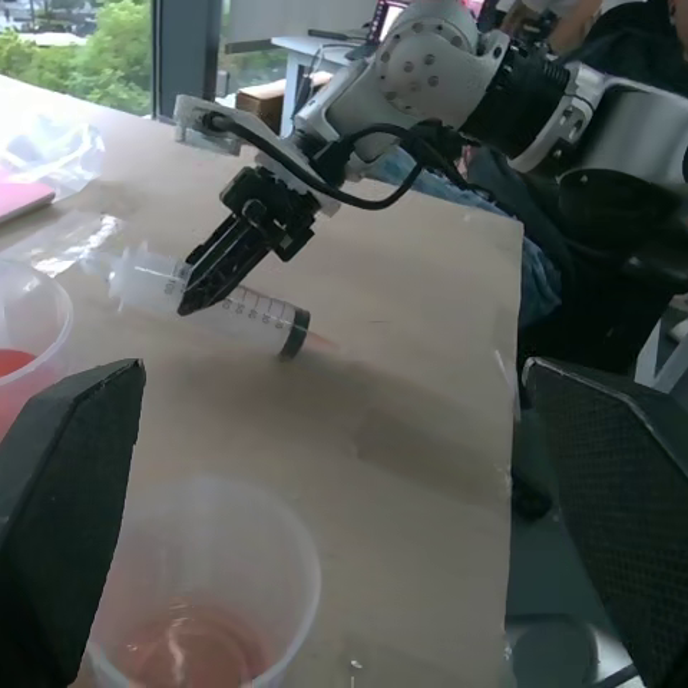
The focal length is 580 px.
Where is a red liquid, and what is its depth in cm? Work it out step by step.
Position in the image: (195, 645)
Edges: (125, 644), (261, 644)
Span in the image = 261 - 125 = 136 px
Actual span ≈ 5.3 cm
Depth = focal length · actual span / span in the image = 580 · 5.3 / 136 = 22.6 cm
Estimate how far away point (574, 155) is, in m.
0.320
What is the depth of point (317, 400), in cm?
35.0
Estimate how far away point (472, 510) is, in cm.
29.9
